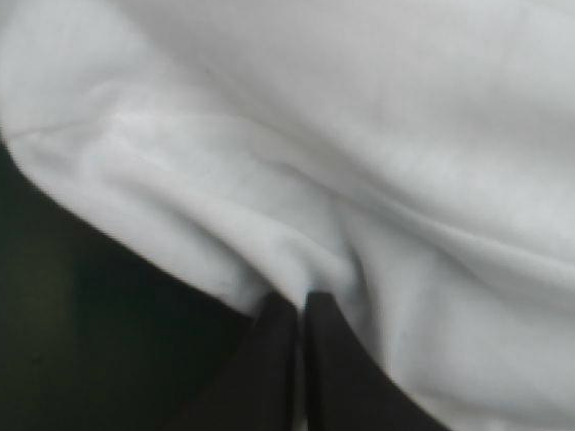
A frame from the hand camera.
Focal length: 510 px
Where along the depth axis is pixel (68, 179), counting from the camera? Roughly is fine. Don't use digits. eleven centimetres
For this image, determine the depth of pixel (396, 256). Roughly is fine. Don't use digits. twelve centimetres
Estimate the distance from the camera to pixel (121, 337). Roughly is fine. Don't use digits. twelve centimetres
